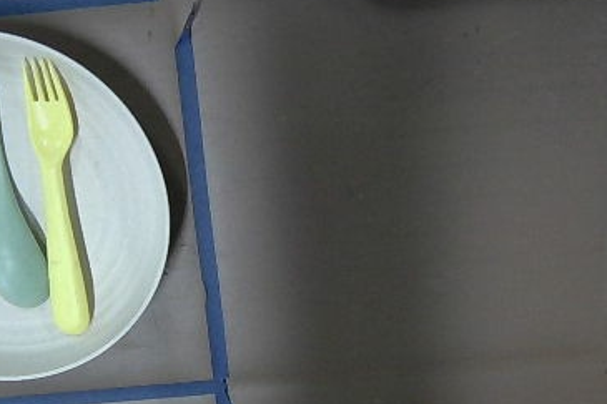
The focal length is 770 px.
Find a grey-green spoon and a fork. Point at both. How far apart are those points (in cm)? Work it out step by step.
Grey-green spoon: at (14, 260), depth: about 45.5 cm
Fork: at (50, 123), depth: about 42.2 cm
Difference across the image: about 8.2 cm
Depth difference = 45.5 - 42.2 = 3.3 cm
Total distance = sqrt(difference across the image^2 + depth difference^2) = sqrt(8.2^2 + 3.3^2) = 8.8 cm
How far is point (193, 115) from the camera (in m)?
0.439
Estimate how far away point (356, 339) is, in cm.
47.7
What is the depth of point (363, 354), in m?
0.480
